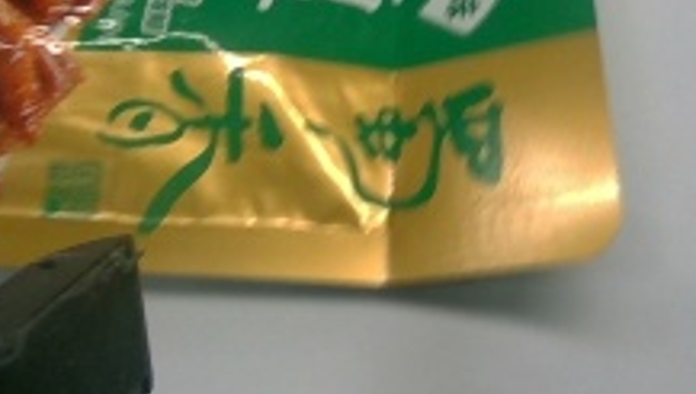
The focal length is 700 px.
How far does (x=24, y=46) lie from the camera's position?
0.191m

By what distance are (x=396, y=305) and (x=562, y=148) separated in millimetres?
54

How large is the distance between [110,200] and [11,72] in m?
0.046

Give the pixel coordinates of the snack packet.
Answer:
(213, 40)

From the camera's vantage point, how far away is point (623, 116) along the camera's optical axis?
0.618 ft

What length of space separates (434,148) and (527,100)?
25 millimetres

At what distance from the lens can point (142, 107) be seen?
0.181 m

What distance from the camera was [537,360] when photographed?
15.6cm

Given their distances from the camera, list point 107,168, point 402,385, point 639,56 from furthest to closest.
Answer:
point 639,56
point 107,168
point 402,385

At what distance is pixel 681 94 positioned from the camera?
19.0 cm

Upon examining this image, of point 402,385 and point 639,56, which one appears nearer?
point 402,385

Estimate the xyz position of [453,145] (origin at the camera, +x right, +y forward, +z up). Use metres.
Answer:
(0.026, 0.166, 0.012)

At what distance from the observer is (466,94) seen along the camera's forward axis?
0.563 ft

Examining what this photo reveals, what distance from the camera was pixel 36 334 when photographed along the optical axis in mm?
69

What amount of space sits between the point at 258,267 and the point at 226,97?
46 millimetres

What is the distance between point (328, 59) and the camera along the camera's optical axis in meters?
0.185

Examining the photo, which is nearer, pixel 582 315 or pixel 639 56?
pixel 582 315

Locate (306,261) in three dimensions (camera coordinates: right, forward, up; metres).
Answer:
(-0.009, 0.163, -0.015)
